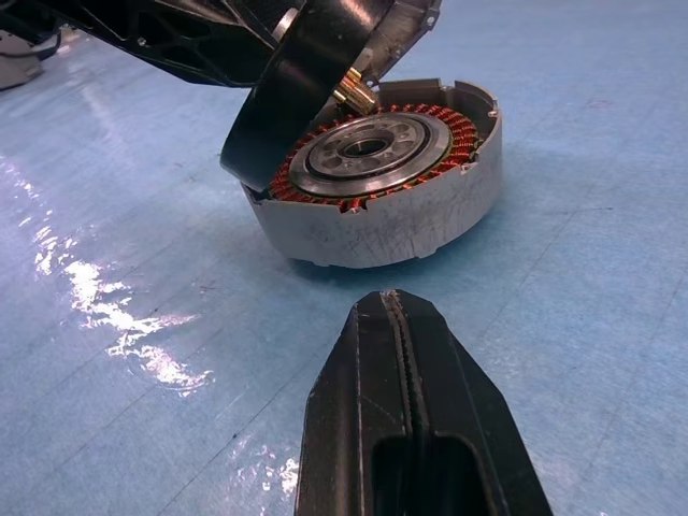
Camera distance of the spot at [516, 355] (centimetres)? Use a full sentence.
The camera sees the spot at [516, 355] at a depth of 11.6 cm.
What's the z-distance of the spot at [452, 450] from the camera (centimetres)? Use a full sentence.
The estimated depth of the spot at [452, 450] from the camera is 5.9 cm.
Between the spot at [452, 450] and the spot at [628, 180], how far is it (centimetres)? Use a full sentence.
The estimated distance from the spot at [452, 450] to the spot at [628, 180] is 14.4 cm.
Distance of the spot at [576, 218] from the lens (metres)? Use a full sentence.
The distance from the camera to the spot at [576, 218] is 0.148 m.
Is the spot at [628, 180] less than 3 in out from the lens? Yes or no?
No
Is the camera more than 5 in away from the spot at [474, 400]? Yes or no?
No
